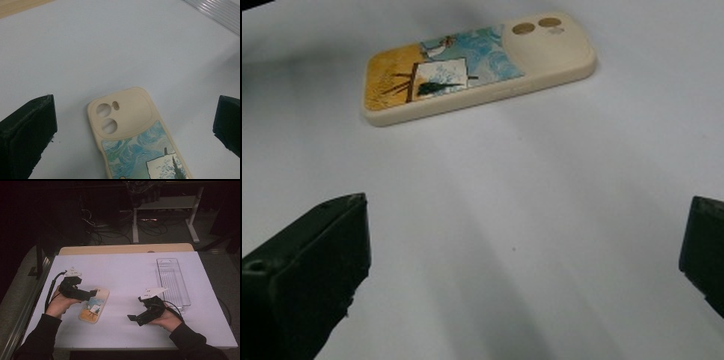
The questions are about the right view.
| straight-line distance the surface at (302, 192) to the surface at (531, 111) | 16cm |
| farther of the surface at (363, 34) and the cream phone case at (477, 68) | the surface at (363, 34) |
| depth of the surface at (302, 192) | 21cm |
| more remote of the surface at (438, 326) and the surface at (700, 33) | the surface at (700, 33) |
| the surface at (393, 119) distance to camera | 23cm |
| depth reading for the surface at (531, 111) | 22cm |
